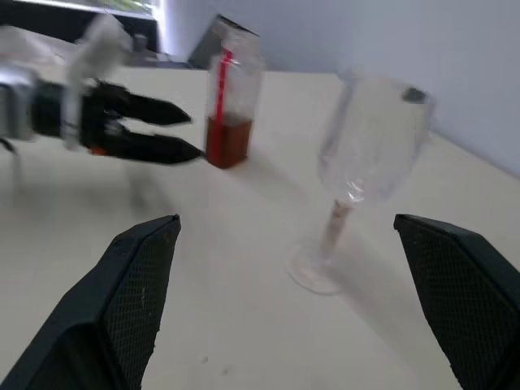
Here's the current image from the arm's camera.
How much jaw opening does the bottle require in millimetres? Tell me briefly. Maybe 58 mm.
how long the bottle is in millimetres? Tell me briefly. Around 163 mm, longest side.
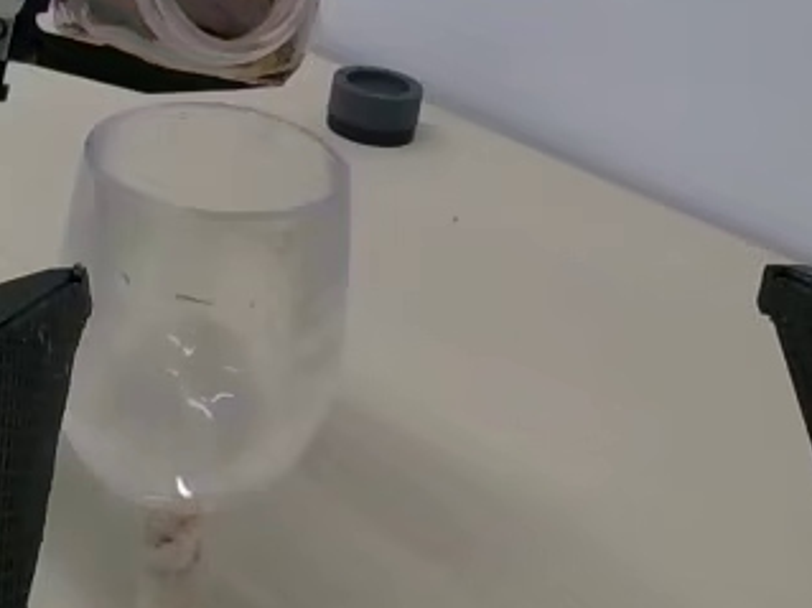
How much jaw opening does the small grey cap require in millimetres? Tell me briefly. Maybe 56 mm.
